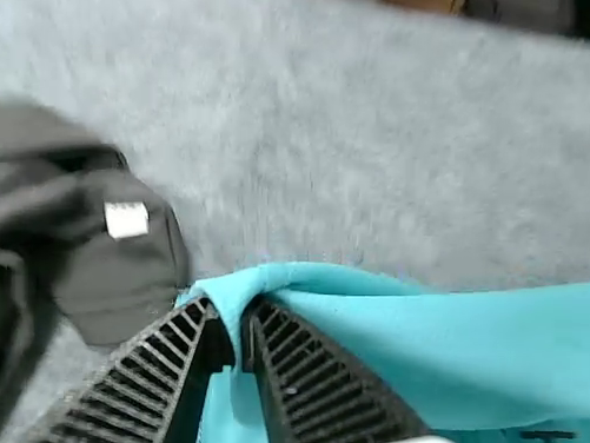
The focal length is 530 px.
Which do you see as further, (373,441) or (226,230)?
(226,230)

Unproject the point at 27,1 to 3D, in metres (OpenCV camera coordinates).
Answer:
(-0.147, -0.121, 0.286)

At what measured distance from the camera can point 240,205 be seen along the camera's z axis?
24.3 cm

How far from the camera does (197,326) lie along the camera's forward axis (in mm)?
116

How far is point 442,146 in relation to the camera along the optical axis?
0.833 ft

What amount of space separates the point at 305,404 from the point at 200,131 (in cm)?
18.6

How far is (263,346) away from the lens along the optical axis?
111 millimetres

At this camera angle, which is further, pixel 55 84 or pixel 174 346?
pixel 55 84

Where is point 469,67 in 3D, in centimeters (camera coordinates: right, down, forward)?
(8.6, -7.6, 27.2)

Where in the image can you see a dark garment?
(0, 231)

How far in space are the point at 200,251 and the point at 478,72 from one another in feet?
0.531

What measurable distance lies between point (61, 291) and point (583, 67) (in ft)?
0.869

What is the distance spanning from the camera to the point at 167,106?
0.857 ft

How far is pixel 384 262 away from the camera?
0.766ft

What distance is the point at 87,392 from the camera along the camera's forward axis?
0.299ft

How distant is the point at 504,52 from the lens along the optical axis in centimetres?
27.5

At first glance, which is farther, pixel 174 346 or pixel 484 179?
pixel 484 179

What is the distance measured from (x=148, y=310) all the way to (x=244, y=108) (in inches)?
4.27
